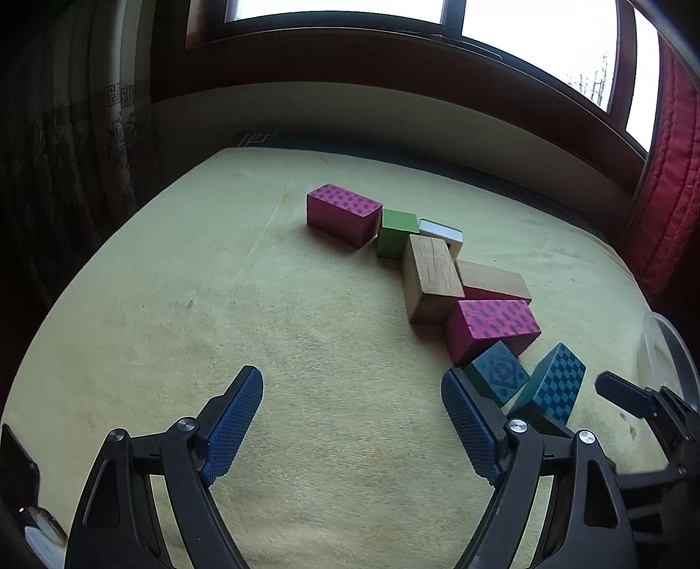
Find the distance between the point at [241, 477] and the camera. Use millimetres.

98 millimeters

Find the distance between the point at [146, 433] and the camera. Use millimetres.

99 millimeters

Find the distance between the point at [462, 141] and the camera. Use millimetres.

395 millimeters

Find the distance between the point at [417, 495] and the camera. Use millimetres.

100 millimeters

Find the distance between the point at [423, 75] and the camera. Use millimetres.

322 millimeters

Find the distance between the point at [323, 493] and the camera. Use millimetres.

98 millimeters

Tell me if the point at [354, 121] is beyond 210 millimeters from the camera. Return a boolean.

True

